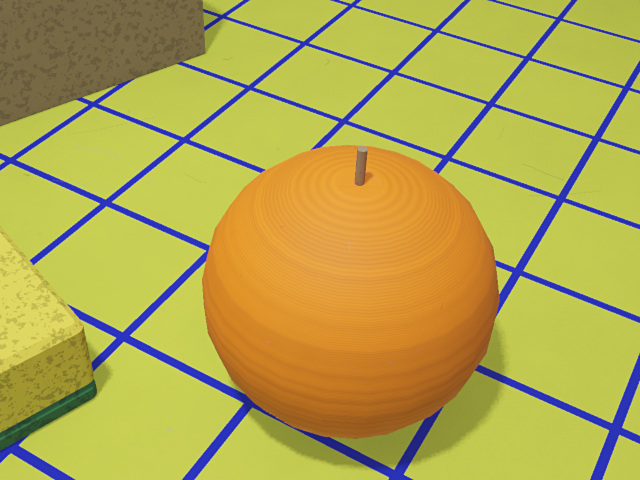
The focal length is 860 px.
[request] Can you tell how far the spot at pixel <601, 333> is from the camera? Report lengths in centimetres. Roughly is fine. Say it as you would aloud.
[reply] Twenty-eight centimetres.
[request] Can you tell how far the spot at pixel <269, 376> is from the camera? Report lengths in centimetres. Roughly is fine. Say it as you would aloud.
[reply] Twenty-one centimetres.
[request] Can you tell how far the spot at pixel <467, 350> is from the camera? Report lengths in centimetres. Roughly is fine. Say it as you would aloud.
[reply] Twenty-one centimetres.
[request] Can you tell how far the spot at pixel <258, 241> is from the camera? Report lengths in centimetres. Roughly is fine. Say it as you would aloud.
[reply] Twenty centimetres.
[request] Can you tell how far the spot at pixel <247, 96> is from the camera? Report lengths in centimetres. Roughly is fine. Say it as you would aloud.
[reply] Thirty-seven centimetres.
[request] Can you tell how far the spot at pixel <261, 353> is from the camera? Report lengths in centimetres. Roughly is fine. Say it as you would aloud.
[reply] Twenty centimetres.
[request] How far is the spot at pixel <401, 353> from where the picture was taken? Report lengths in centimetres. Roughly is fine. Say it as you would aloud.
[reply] Twenty centimetres.
